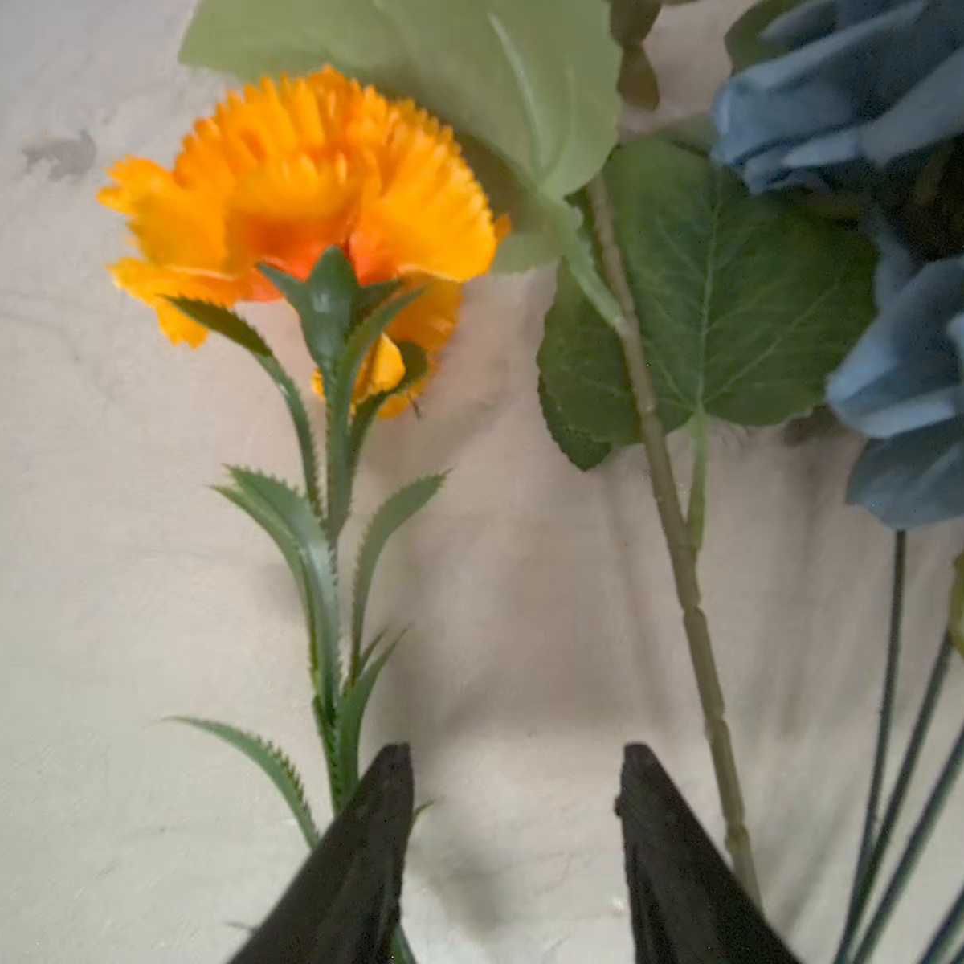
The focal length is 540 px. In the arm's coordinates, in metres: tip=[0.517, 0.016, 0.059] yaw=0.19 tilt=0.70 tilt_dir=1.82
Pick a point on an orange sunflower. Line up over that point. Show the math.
Orange sunflower: at (312, 165)
Where the gripper would land: (517, 736)
Gap right in the picture ≈ -0.031 m
Gap up in the picture ≈ 0.094 m
Picture right, in the arm's axes = (cos(yaw), sin(yaw)) = (cos(0.19), sin(0.19)) = (0.982, 0.189)
Picture up, in the arm's axes = (-sin(yaw), cos(yaw)) = (-0.189, 0.982)
Move = gap right × picture right + gap up × picture up = -0.031 × (0.982, 0.189) + 0.094 × (-0.189, 0.982) = (-0.048, 0.086) m
New position = tip + move = (0.517, 0.016) + (-0.048, 0.086) = (0.469, 0.102) m
Distance to move = √((-0.048)² + 0.086²) = 0.098 m
Lined up before moving (within 0.02 m)? 0.098 ≥ 0.02, so no
